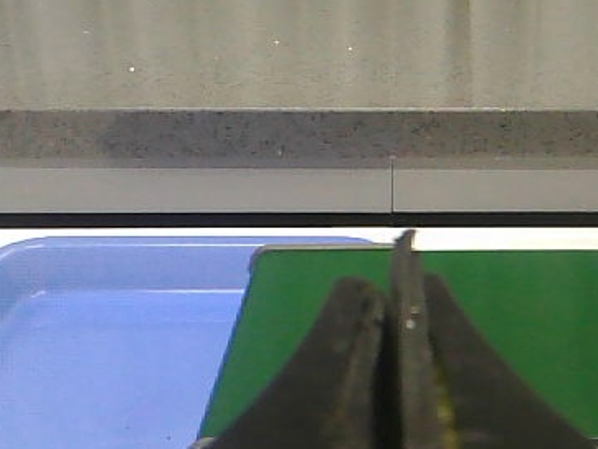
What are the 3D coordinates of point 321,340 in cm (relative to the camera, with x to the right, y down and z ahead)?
(0.3, 1.4, 9.9)

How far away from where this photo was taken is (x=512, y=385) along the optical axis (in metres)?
0.085

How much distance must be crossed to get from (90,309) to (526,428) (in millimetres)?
484

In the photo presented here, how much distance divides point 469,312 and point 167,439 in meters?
0.159

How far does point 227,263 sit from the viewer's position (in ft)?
1.777

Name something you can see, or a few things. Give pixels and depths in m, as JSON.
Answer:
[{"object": "blue tray", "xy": [56, 395], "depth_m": 0.457}]

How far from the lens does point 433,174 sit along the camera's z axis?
613 mm

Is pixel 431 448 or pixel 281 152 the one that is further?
pixel 281 152

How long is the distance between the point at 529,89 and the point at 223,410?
40.5 centimetres

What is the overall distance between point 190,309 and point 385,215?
0.592 ft

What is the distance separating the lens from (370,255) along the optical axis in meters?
0.441

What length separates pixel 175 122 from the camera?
2.002ft

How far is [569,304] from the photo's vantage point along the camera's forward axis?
0.386 m

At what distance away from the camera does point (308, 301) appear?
40.5cm

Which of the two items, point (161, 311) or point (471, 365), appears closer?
point (471, 365)

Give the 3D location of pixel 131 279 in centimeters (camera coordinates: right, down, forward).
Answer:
(-10.8, 3.5, 55.1)

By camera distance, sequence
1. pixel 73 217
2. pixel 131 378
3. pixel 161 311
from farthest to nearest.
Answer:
pixel 73 217 > pixel 161 311 > pixel 131 378

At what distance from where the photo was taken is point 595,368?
34.0cm
